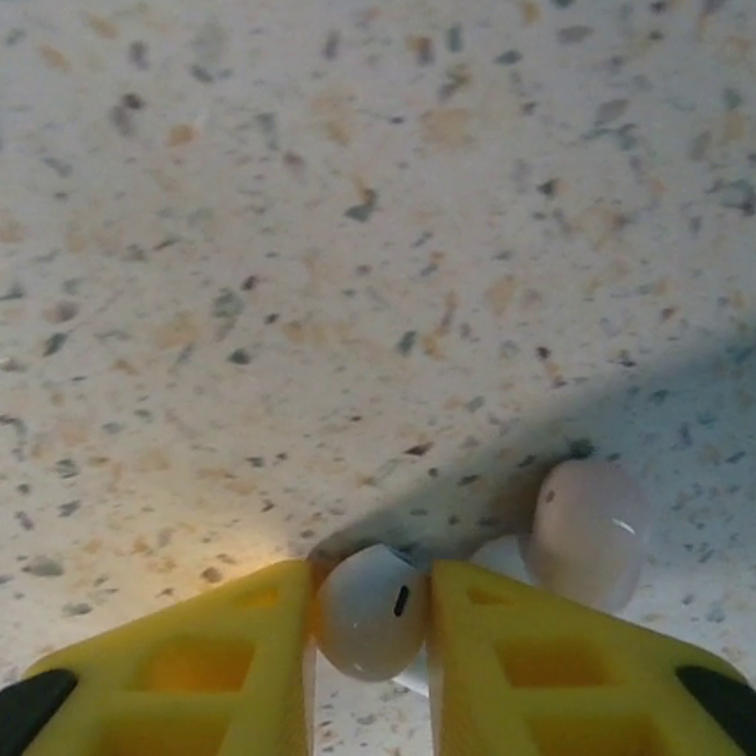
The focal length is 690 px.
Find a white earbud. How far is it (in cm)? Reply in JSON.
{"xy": [370, 617], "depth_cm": 8.8}
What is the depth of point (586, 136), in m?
0.072
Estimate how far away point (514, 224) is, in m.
0.075
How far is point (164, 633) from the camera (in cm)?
7.0
